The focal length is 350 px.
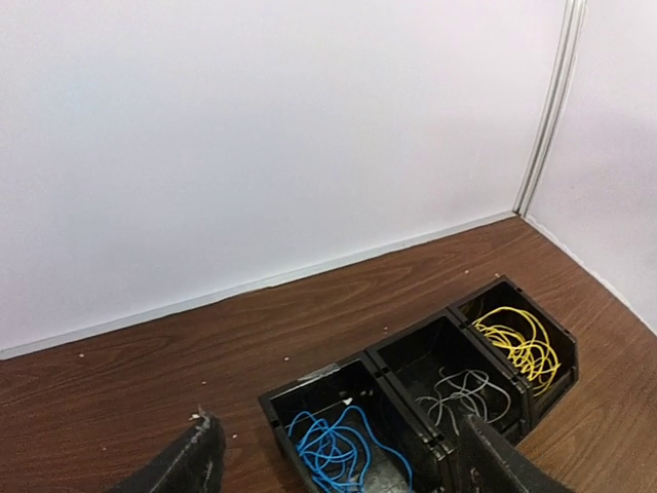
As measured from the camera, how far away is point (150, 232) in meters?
0.420

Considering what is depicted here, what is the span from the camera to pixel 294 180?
18.67 inches

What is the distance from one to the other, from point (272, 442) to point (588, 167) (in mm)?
748

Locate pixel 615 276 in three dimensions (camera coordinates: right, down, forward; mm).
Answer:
(579, 41, 558)

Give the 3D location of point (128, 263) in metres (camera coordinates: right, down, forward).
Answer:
(-0.295, 0.009, 0.429)

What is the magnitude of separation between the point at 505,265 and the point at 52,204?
72.6 centimetres

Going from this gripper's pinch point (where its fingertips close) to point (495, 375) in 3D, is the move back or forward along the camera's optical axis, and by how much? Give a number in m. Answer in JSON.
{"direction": "forward", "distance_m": 0.244}

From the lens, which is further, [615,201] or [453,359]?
[615,201]

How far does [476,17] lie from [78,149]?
23.03 inches

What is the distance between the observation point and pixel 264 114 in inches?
15.70

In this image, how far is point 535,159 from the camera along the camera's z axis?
2.230ft

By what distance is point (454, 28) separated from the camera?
420mm

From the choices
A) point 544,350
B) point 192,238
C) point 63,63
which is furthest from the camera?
point 192,238

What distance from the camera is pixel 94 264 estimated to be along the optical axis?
0.403 m

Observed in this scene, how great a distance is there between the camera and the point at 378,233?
2.003 ft

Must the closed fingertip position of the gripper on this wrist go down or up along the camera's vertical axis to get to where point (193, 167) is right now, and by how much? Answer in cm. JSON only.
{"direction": "up", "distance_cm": 16.5}

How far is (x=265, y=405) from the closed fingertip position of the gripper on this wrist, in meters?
0.232

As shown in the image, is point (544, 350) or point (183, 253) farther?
point (183, 253)

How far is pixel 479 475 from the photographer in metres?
0.074

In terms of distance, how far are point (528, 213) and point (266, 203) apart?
0.631 m

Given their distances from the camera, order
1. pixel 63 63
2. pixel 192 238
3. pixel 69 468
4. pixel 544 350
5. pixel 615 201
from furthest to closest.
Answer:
pixel 615 201 → pixel 192 238 → pixel 544 350 → pixel 69 468 → pixel 63 63

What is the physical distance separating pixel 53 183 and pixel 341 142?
38.9 centimetres

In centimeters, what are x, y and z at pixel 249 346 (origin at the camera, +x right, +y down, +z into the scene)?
(-11.6, 11.9, 44.0)

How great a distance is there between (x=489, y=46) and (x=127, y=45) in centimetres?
52.4

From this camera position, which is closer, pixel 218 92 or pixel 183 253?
pixel 218 92

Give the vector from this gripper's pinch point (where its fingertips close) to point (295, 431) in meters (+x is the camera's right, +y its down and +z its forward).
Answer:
(-0.048, 0.141, 0.256)

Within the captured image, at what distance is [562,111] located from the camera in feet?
1.920
